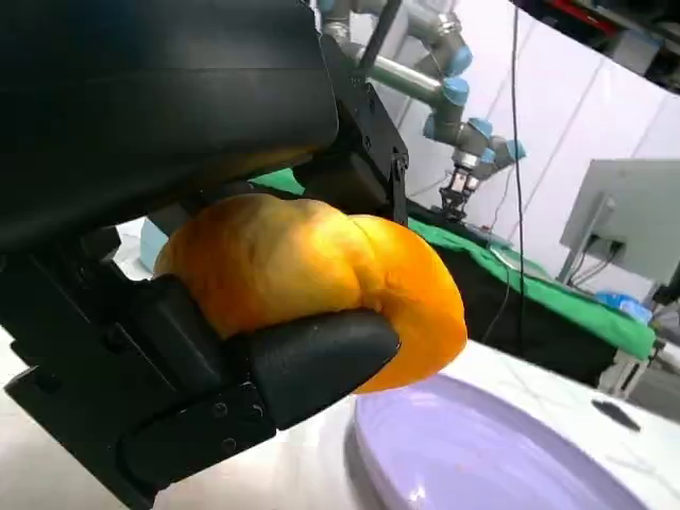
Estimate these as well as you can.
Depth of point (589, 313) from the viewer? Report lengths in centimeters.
about 83.4 cm

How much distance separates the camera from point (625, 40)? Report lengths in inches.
about 141.5 in

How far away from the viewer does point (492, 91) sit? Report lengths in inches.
about 74.2 in

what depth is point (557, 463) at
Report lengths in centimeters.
about 29.9 cm

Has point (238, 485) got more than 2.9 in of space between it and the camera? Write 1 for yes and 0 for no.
1

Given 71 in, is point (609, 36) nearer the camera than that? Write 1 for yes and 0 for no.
0

